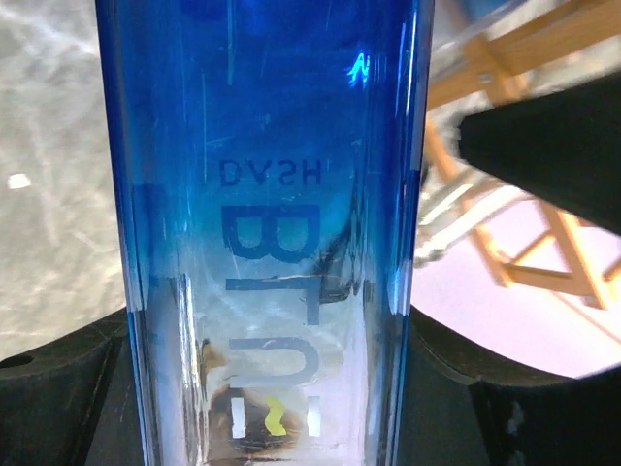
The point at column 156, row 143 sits 7.4 cm from the camera.
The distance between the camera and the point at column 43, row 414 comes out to 6.0 cm.
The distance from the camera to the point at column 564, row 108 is 12.0 cm.
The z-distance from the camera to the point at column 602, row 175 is 12.3 cm.
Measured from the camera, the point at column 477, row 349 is 8.5 cm away.
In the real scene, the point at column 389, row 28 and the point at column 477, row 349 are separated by 6.2 cm, point to point.
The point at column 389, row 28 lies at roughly 7.1 cm from the camera.
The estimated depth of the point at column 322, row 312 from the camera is 8.4 cm.
